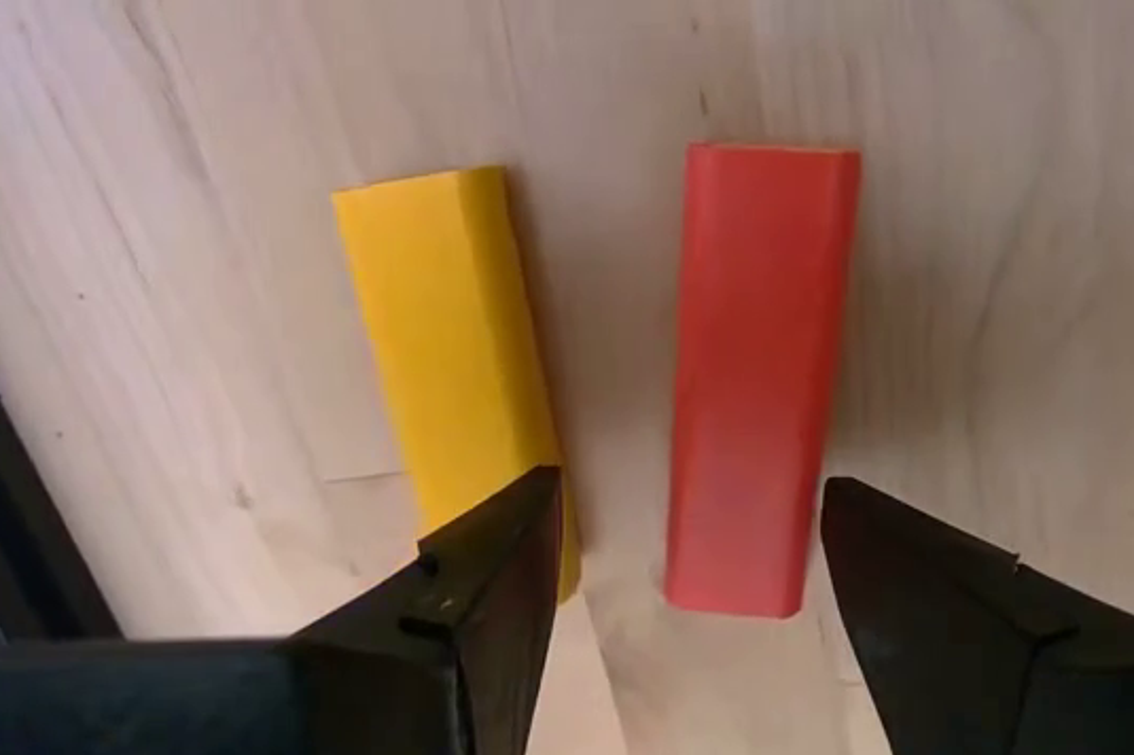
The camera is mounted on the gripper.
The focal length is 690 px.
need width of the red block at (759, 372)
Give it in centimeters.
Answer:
2.3 centimeters
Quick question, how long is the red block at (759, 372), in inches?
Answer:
2.9 inches
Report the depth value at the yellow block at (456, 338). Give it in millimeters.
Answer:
106 millimeters
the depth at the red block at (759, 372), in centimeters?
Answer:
10.0 centimeters
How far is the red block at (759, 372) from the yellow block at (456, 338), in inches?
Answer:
1.8 inches
